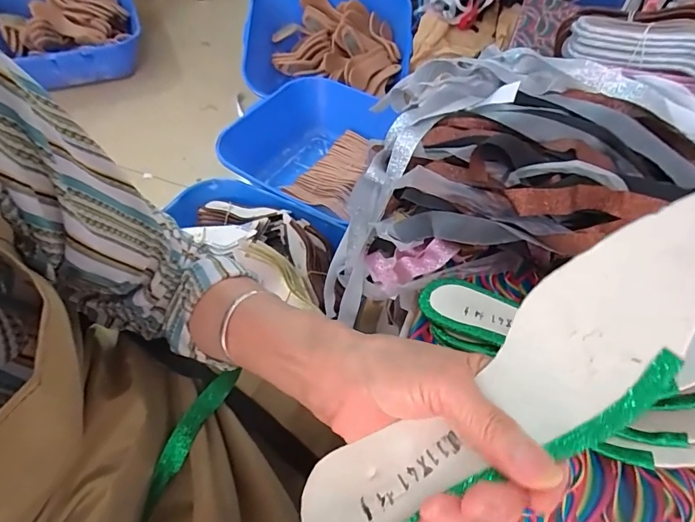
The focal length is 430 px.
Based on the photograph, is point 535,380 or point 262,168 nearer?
point 535,380

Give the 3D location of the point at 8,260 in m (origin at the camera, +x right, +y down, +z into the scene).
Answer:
(-0.158, 0.000, 0.216)

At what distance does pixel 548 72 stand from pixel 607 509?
1.426 ft

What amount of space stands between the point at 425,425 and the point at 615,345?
0.335 feet

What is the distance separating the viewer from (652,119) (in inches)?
16.05

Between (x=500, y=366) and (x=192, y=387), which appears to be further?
(x=192, y=387)

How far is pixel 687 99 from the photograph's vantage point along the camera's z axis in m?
0.416

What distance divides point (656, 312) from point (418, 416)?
12.5 cm

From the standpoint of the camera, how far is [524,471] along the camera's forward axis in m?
0.177

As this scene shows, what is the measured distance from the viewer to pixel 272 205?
1.204m

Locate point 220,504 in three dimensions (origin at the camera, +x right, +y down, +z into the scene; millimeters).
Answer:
(-111, 216, 379)

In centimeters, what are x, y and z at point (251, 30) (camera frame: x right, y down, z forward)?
(-36.3, -87.8, 174.5)

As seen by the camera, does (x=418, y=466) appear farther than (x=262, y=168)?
No

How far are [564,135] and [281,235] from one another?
83.2 cm

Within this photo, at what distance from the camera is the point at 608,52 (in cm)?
52.3

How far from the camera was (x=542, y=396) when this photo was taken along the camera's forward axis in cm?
20.4

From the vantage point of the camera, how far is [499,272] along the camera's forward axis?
0.404m

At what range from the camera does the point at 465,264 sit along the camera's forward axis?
1.352ft

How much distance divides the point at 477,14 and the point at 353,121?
0.568m

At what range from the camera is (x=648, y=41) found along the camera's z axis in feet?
1.642

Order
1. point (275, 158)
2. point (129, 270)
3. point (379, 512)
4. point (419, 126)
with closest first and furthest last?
point (379, 512)
point (129, 270)
point (419, 126)
point (275, 158)

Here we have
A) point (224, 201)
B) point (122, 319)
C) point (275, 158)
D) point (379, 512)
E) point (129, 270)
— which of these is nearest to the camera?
point (379, 512)

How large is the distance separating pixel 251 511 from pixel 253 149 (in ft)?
4.505
